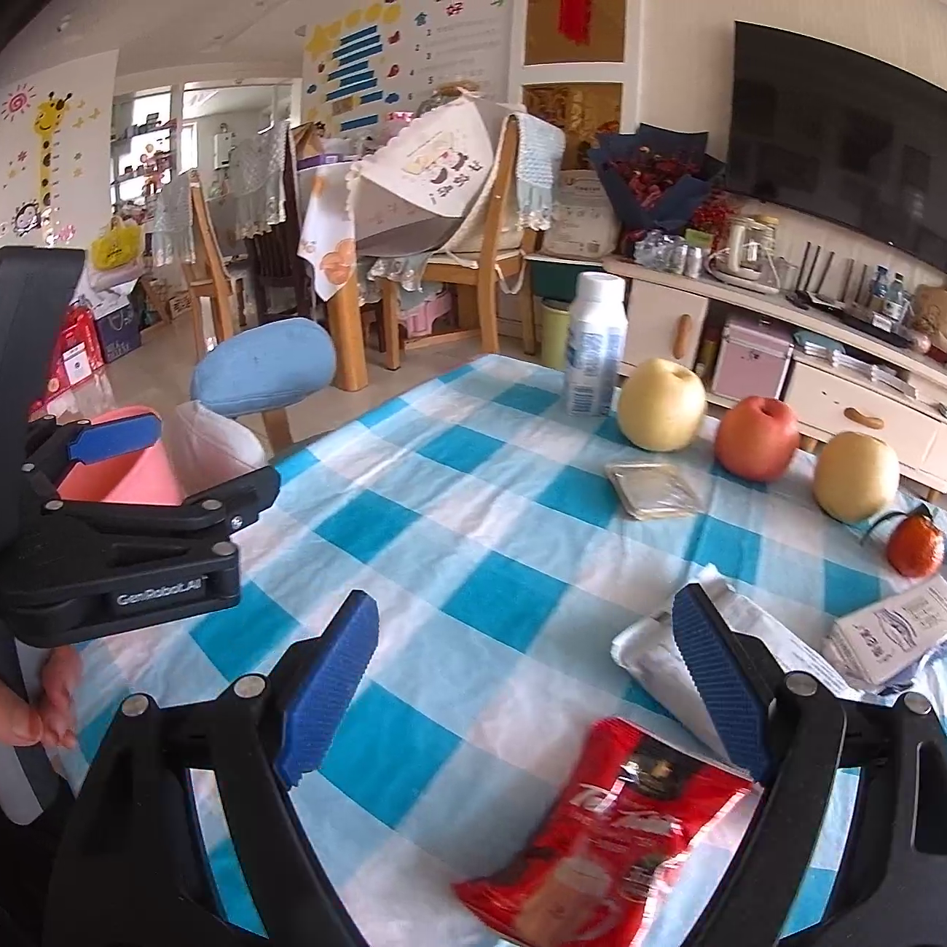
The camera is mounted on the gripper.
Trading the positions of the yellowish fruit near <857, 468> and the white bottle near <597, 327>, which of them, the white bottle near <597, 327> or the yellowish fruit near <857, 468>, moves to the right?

The white bottle

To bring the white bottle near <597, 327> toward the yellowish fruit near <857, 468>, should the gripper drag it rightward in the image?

Yes

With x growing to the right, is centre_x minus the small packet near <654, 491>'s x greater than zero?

No

